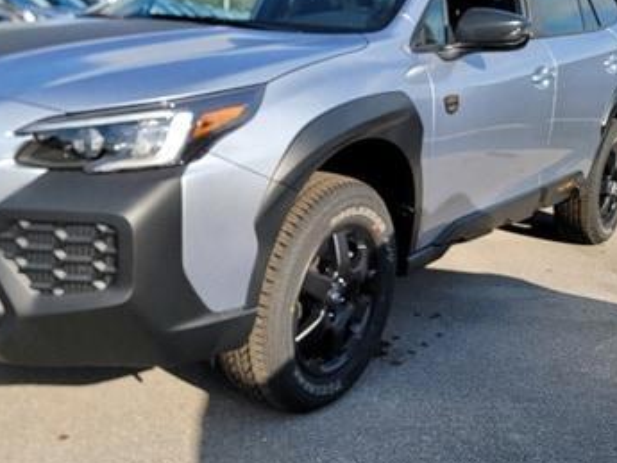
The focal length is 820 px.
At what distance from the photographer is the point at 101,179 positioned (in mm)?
2079

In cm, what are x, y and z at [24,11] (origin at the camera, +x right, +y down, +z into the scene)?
(-425, -328, 1179)

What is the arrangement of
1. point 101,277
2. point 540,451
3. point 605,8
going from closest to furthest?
point 101,277
point 540,451
point 605,8

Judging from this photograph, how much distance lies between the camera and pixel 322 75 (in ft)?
8.37

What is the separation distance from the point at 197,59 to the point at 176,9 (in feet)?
3.66

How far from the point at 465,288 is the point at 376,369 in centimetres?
110

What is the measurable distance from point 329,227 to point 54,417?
1.10m

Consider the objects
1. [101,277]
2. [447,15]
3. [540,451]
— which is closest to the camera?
[101,277]

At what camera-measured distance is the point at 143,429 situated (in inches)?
105

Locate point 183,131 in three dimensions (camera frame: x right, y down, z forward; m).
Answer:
(-0.33, -0.27, 2.15)

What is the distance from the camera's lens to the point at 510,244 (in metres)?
4.98

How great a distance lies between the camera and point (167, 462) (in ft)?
8.22

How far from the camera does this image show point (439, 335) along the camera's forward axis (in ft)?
11.6

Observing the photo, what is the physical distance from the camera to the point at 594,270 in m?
4.56

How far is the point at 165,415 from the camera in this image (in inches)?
108

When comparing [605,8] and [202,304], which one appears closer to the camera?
[202,304]

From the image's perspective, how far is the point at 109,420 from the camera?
2700 mm

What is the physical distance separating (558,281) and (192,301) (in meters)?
2.64

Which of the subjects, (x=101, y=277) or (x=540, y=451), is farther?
(x=540, y=451)

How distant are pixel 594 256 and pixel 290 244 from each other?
2898 mm

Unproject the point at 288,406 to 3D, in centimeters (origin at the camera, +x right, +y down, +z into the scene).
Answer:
(-7, 56, 271)

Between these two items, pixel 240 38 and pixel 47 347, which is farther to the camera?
pixel 240 38

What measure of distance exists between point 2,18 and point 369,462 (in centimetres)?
997
